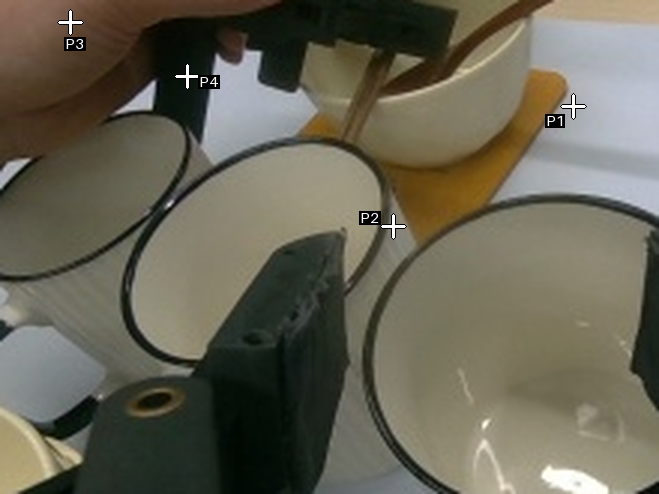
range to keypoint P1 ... 32.9 cm.
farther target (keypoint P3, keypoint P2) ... Keypoint P3.
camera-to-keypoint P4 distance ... 28.0 cm.
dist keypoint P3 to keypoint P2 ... 12.6 cm.
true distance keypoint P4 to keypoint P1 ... 19.3 cm.
